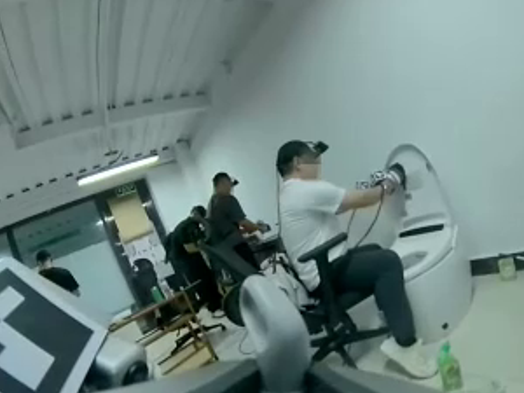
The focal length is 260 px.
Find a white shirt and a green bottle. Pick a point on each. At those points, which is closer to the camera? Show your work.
White shirt: at (308, 203), depth: about 120.7 cm
Green bottle: at (448, 362), depth: about 83.5 cm
Depths: 83.5 < 120.7
Answer: green bottle
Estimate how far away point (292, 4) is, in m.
1.86
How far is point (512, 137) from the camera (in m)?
1.14
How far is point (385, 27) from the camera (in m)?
1.43
